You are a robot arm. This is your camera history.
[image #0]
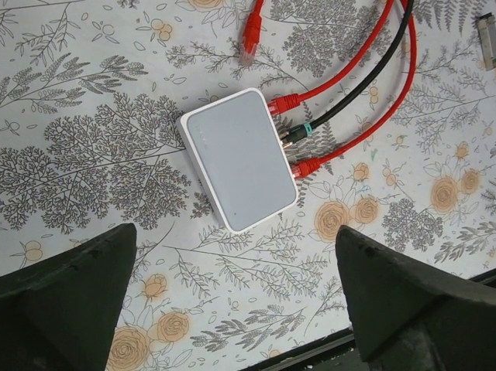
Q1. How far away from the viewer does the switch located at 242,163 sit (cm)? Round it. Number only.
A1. 26

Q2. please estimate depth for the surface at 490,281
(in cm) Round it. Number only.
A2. 41

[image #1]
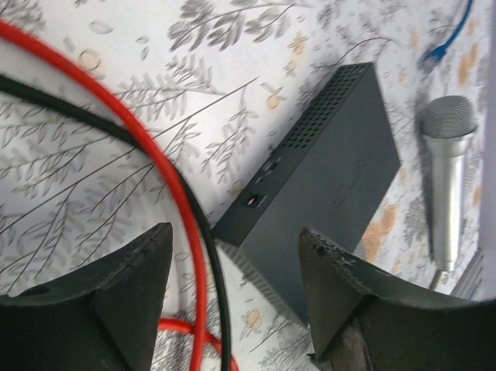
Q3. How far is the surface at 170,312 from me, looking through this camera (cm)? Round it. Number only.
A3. 17

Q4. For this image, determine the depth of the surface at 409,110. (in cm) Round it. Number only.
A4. 34

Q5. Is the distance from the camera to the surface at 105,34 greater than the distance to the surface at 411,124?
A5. no

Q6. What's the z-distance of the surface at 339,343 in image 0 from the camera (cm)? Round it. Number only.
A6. 34

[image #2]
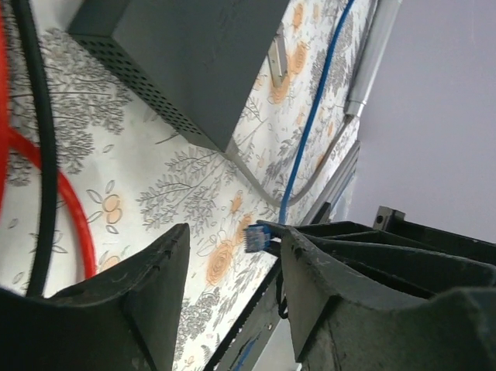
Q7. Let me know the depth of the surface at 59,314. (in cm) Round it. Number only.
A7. 4

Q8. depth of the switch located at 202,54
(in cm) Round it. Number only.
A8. 16

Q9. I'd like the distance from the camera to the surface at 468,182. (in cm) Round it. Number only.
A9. 66

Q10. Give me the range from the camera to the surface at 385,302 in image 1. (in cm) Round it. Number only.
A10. 6

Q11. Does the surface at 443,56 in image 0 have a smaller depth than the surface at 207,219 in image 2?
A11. no

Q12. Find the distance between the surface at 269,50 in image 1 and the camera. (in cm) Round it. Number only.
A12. 20

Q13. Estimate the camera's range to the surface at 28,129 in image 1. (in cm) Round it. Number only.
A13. 12

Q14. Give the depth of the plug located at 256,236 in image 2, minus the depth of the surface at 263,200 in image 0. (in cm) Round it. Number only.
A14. -9

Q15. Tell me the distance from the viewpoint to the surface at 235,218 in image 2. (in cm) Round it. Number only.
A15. 29

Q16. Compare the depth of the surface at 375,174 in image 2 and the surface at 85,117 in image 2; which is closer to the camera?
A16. surface at 85,117 in image 2

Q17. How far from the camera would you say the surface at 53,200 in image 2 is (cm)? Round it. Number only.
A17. 12

